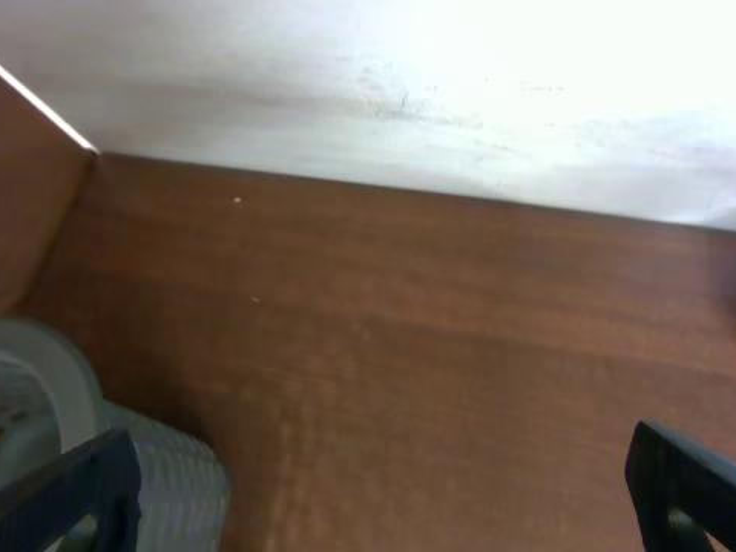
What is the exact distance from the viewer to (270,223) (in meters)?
0.58

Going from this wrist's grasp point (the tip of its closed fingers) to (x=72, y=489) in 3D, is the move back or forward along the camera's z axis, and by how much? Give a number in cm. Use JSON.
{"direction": "back", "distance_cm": 1.8}

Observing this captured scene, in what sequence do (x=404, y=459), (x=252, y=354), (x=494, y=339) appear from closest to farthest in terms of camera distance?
1. (x=404, y=459)
2. (x=494, y=339)
3. (x=252, y=354)

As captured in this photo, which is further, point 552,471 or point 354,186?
point 354,186

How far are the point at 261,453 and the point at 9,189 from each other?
1.363ft

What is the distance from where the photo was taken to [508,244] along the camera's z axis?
1.720 ft

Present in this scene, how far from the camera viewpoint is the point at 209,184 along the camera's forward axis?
0.61 m

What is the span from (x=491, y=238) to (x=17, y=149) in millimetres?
546

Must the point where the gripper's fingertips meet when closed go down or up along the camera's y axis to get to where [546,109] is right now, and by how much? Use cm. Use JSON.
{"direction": "up", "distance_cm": 17.1}

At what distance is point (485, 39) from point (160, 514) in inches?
15.69

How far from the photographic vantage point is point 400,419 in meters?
0.47

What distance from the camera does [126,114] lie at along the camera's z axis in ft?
1.86

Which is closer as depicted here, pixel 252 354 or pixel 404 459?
pixel 404 459

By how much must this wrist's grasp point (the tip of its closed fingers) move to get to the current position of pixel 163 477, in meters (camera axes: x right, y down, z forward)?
(-0.142, 0.104, 0.247)

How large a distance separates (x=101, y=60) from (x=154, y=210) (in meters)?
0.18

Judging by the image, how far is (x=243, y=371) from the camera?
513 millimetres

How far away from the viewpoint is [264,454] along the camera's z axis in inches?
18.82

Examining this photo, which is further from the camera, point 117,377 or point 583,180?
point 117,377

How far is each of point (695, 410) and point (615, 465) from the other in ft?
0.30

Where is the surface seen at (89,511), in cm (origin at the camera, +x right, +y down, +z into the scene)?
(-4.5, 3.8, 8.2)

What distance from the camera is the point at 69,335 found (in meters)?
0.56

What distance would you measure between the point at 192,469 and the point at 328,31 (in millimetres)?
359

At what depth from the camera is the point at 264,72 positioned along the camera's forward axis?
448mm

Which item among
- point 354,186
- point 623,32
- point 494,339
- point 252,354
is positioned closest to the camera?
point 623,32

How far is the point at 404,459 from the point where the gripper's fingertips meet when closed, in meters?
0.39

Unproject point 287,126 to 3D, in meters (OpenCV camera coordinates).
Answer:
(-0.083, -0.154, 0.517)

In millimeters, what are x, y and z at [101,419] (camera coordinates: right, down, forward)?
(-123, 66, 233)
